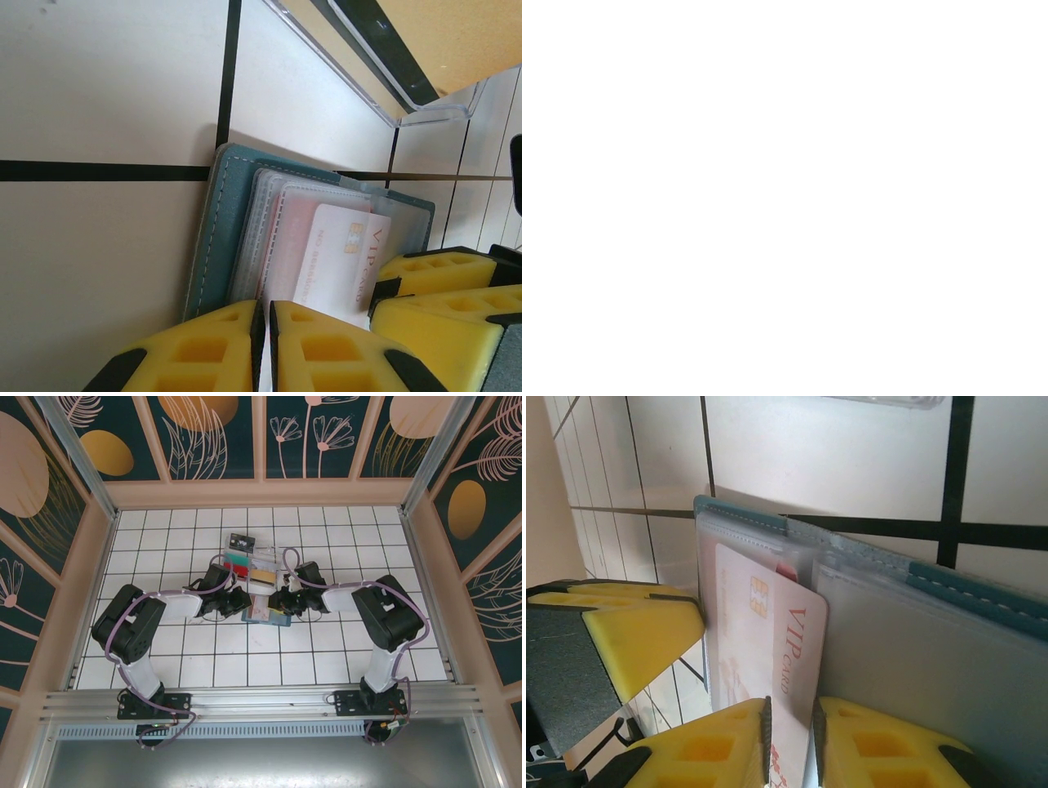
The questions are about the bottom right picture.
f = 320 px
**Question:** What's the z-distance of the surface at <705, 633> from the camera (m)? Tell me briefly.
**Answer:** Seen from the camera, the surface at <705, 633> lies at a depth of 0.156 meters.

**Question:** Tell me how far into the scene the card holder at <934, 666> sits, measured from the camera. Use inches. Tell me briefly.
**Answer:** Relative to the camera, the card holder at <934, 666> sits at a depth of 2.7 inches.

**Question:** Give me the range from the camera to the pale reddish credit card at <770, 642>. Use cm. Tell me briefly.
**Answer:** The camera sees the pale reddish credit card at <770, 642> at a depth of 10.9 centimeters.

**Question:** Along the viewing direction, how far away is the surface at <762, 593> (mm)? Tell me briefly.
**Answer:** Seen from the camera, the surface at <762, 593> lies at a depth of 107 millimeters.

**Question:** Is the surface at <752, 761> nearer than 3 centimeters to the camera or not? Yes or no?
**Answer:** no

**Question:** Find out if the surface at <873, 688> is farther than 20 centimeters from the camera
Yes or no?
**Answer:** no

